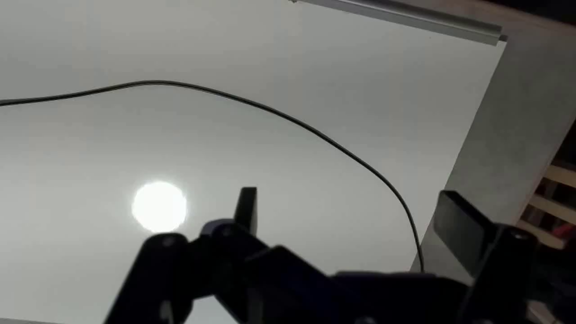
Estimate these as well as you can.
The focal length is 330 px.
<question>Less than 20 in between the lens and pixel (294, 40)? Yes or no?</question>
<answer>Yes.</answer>
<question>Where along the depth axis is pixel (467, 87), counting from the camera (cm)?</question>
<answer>47.3 cm.</answer>
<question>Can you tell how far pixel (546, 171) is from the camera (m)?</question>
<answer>0.599 m.</answer>
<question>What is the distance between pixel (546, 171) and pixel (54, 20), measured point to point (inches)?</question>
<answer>31.5 in.</answer>
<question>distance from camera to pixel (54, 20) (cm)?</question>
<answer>40.4 cm.</answer>
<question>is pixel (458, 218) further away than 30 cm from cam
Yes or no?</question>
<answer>No.</answer>
